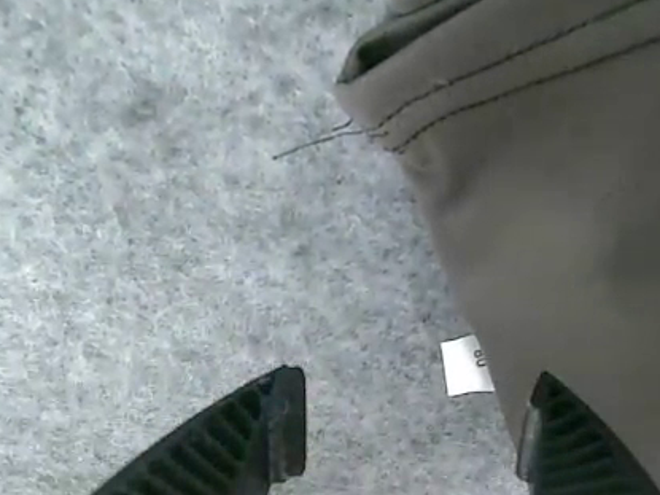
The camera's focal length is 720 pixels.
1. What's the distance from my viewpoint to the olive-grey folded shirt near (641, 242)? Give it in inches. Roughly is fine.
5in
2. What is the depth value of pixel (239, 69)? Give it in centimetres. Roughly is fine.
16cm
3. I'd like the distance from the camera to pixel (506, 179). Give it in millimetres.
140mm
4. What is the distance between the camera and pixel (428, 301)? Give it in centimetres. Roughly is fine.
19cm
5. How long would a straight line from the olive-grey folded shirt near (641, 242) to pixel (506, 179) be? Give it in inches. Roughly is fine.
1in
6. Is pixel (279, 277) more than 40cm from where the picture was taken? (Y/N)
N
